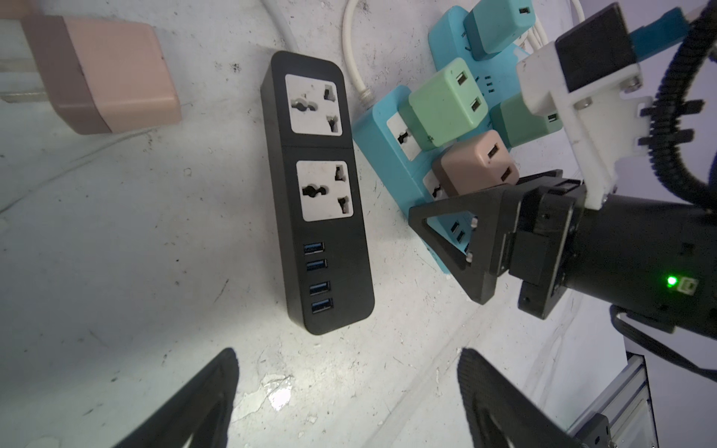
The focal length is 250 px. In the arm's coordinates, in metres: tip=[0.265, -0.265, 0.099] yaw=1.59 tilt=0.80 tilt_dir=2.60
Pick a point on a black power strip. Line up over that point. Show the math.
Black power strip: pixel (307, 125)
Where the gripper would land: (290, 327)
Offset right in the image ≈ -0.004 m
Offset up in the image ≈ 0.114 m
Image right, in the arm's axes = (cos(yaw), sin(yaw)) = (cos(1.59), sin(1.59)) = (-0.019, 1.000)
Image up, in the arm's axes = (-sin(yaw), cos(yaw)) = (-1.000, -0.019)
Move = offset right × image right + offset up × image up = -0.004 × (-0.019, 1.000) + 0.114 × (-1.000, -0.019) = (-0.114, -0.006) m
New position = tip + move = (0.265, -0.265) + (-0.114, -0.006) = (0.151, -0.271) m
Distance to move = √((-0.114)² + (-0.006)²) = 0.114 m
Lined up before moving (within 0.02 m)? 0.114 ≥ 0.02, so no
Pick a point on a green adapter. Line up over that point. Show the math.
Green adapter: pixel (444, 109)
Where the gripper would land: (290, 327)
Offset right in the image ≈ 0.073 m
Offset up in the image ≈ 0.127 m
Image right, in the arm's axes = (cos(yaw), sin(yaw)) = (cos(1.59), sin(1.59)) = (-0.019, 1.000)
Image up, in the arm's axes = (-sin(yaw), cos(yaw)) = (-1.000, -0.019)
Move = offset right × image right + offset up × image up = 0.073 × (-0.019, 1.000) + 0.127 × (-1.000, -0.019) = (-0.128, 0.071) m
New position = tip + move = (0.265, -0.265) + (-0.128, 0.071) = (0.137, -0.194) m
Distance to move = √((-0.128)² + 0.071²) = 0.146 m
Lined up before moving (within 0.02 m)? 0.146 ≥ 0.02, so no
